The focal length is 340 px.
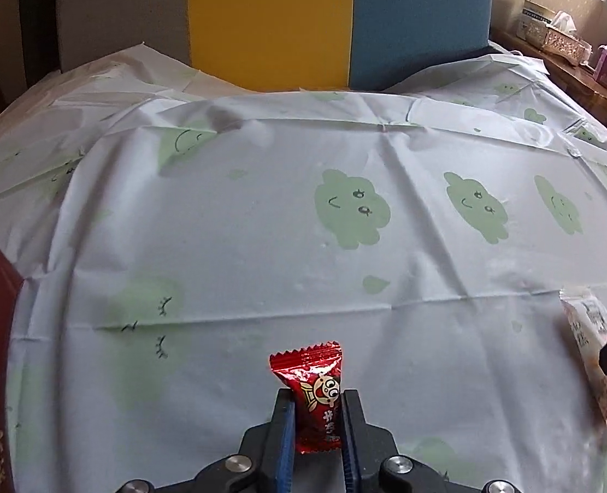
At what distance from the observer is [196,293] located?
0.498ft

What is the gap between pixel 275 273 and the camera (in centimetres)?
16.2

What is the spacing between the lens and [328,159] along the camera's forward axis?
0.228m

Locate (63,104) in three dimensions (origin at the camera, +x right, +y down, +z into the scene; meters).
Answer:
(-0.311, -0.206, 0.331)

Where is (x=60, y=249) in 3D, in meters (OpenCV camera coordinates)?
(-0.150, -0.006, 0.170)

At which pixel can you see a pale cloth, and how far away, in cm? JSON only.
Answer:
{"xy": [372, 235], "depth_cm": 18.3}

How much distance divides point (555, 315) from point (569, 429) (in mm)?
69

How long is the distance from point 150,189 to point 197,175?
0.032 m

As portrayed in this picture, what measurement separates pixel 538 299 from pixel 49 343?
0.273 metres

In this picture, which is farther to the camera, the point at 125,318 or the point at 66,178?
the point at 66,178

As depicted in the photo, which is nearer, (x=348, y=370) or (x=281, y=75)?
(x=348, y=370)

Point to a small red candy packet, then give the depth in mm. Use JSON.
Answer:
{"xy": [312, 393], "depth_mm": 101}

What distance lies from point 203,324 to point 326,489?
0.087 metres

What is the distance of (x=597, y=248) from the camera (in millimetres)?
196

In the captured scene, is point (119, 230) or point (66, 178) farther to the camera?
point (66, 178)

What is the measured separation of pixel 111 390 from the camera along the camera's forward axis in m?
0.117

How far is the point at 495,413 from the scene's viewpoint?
0.117 metres

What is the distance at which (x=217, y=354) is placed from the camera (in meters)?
0.133

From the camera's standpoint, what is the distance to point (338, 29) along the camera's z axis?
671 mm
